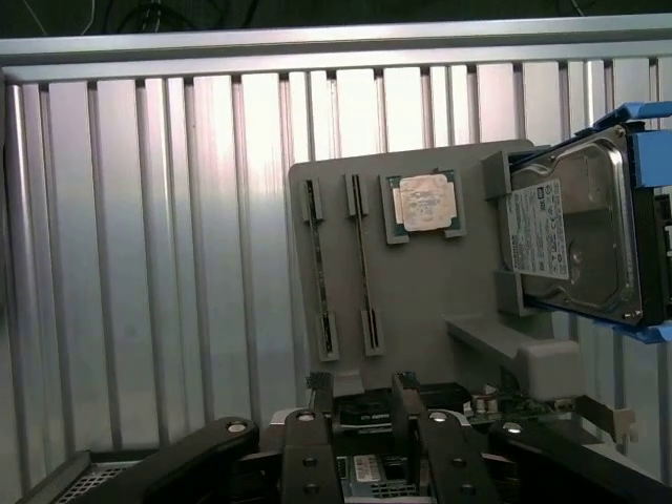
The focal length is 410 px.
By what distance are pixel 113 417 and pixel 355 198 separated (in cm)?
27.4

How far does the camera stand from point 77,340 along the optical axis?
1.135 ft

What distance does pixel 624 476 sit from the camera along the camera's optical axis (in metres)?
0.079

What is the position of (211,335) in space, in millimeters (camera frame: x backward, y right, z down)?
(-348, -104, 66)

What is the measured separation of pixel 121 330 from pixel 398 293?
23.5 centimetres

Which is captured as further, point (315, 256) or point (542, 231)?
point (315, 256)

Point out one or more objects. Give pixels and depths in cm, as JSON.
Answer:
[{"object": "CPU", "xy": [425, 203], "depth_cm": 33.1}, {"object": "drive", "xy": [578, 232], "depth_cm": 23.8}, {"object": "tray", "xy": [420, 305], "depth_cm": 34.6}, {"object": "ram", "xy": [362, 257], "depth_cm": 33.9}]

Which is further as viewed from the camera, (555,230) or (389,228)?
(389,228)

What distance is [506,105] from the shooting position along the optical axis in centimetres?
35.4

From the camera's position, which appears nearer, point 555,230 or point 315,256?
point 555,230

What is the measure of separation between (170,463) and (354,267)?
0.872 ft

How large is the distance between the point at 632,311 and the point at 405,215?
16.7 centimetres

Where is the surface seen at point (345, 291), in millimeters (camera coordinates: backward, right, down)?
(-343, 9, 28)

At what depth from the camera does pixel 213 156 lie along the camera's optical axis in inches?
13.70

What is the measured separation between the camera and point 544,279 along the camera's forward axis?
0.282 m

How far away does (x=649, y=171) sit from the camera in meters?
0.194

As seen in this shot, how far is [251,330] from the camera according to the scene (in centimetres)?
35.0

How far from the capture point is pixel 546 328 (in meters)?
0.352
